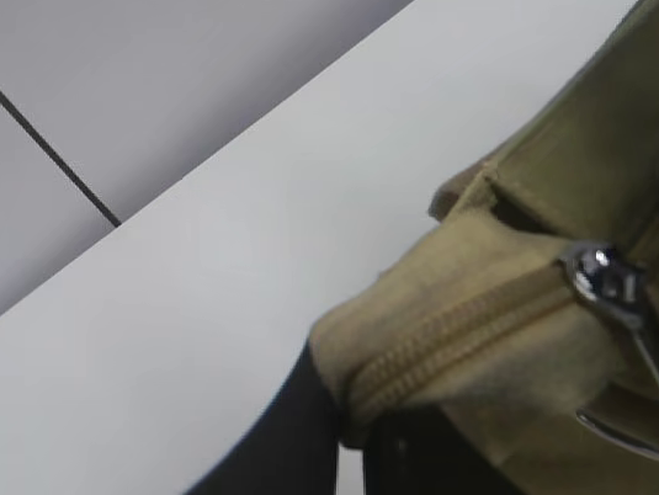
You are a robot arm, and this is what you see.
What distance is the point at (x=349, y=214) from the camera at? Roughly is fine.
42 centimeters
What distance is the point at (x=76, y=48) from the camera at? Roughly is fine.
42 centimeters
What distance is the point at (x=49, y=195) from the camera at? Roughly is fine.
46 centimeters
